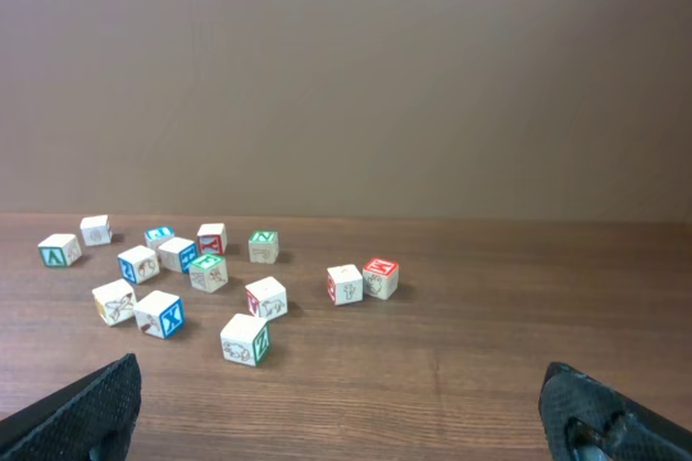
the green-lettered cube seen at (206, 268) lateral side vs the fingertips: left
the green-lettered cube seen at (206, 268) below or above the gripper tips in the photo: above
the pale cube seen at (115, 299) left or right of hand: left
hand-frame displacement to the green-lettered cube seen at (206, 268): left: 14.4 cm; down: 15.0 cm; forward: 31.2 cm
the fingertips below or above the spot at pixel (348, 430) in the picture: above
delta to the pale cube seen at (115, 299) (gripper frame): left: 21.6 cm; down: 15.2 cm; forward: 25.7 cm
